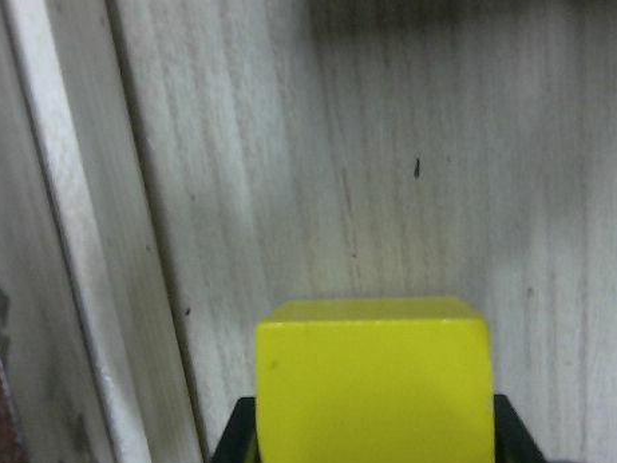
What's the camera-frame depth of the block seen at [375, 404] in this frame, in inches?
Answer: 5.3
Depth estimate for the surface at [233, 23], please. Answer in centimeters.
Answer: 16.5
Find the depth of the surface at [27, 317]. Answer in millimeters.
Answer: 124
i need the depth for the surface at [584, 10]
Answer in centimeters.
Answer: 15.9
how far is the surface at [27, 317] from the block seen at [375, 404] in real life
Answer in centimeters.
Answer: 7.2
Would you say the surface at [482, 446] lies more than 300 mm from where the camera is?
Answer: no
